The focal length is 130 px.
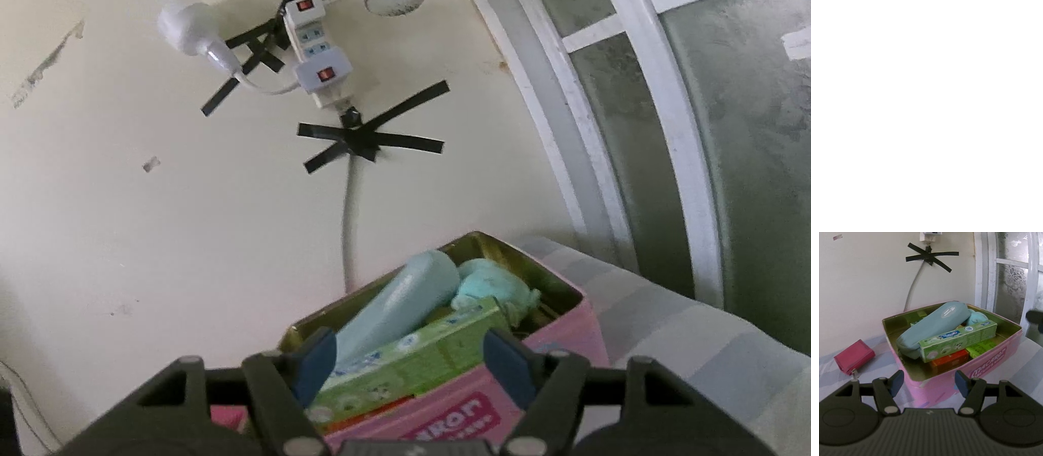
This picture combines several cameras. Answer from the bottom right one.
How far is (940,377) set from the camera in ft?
0.576

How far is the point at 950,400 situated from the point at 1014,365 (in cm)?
18.2

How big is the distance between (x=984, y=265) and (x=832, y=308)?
64.3cm

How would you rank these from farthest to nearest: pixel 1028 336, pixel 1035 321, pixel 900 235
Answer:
pixel 1028 336
pixel 900 235
pixel 1035 321

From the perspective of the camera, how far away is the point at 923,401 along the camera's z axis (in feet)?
0.626

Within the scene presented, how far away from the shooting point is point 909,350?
0.281 metres

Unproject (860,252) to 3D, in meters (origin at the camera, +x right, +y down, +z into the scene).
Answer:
(-0.218, -0.287, 0.278)

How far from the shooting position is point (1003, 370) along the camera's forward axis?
0.837 feet

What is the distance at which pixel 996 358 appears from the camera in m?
0.238

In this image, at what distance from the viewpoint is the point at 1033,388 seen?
0.198 meters

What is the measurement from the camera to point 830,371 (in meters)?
0.289

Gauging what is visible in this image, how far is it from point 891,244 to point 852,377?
1.373ft

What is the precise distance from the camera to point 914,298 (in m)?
0.456

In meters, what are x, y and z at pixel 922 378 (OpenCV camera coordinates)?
(-0.018, 0.072, 0.261)

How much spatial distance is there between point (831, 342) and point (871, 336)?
6.43 inches

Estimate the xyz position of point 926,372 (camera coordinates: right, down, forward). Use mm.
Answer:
(-10, 61, 275)

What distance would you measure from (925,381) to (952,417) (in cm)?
11.6

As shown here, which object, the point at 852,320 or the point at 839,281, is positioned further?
the point at 852,320

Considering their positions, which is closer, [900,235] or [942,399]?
[942,399]

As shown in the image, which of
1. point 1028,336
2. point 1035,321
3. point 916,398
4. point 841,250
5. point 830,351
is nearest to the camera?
point 1035,321

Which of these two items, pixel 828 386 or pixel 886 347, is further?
pixel 886 347

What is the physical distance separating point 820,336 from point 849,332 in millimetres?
117

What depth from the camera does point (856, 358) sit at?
0.283 metres
